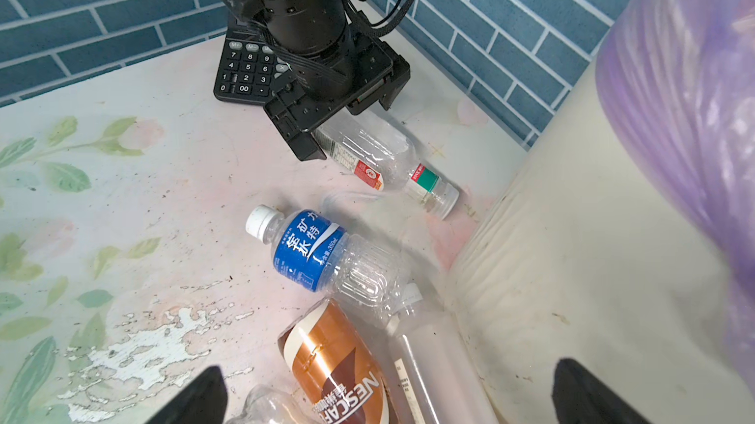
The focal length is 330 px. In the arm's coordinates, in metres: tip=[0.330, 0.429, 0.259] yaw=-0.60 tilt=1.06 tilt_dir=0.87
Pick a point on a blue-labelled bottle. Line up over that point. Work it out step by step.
Blue-labelled bottle: at (310, 251)
Spot straight below the gripper: (338, 408)
Gap right in the picture ~ -0.033 m
Gap up in the picture ~ 0.111 m
Picture right, in the arm's axes = (cos(yaw), sin(yaw)) = (cos(-0.60), sin(-0.60)) = (0.825, -0.565)
Picture up, in the arm's axes = (-sin(yaw), cos(yaw)) = (0.565, 0.825)
Move = gap right * picture right + gap up * picture up = -0.033 * (0.825, -0.565) + 0.111 * (0.565, 0.825) = (0.035, 0.110) m
Goal = tip + move = (0.330, 0.429) + (0.035, 0.110) = (0.365, 0.539) m
Distance to move = sqrt(0.035**2 + 0.110**2) = 0.115 m
Lined up before moving (within 0.02 m)? 0.115 >= 0.02, so no
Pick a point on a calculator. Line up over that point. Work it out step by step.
Calculator: at (246, 73)
Spot straight below the gripper: (338, 408)
Gap right in the picture ~ -0.145 m
Gap up in the picture ~ 0.357 m
Picture right, in the arm's axes = (cos(yaw), sin(yaw)) = (cos(-0.60), sin(-0.60)) = (0.825, -0.565)
Picture up, in the arm's axes = (-sin(yaw), cos(yaw)) = (0.565, 0.825)
Move = gap right * picture right + gap up * picture up = -0.145 * (0.825, -0.565) + 0.357 * (0.565, 0.825) = (0.082, 0.376) m
Goal = tip + move = (0.330, 0.429) + (0.082, 0.376) = (0.412, 0.805) m
Distance to move = sqrt(0.082**2 + 0.376**2) = 0.385 m
Lined up before moving (within 0.02 m)? 0.385 >= 0.02, so no
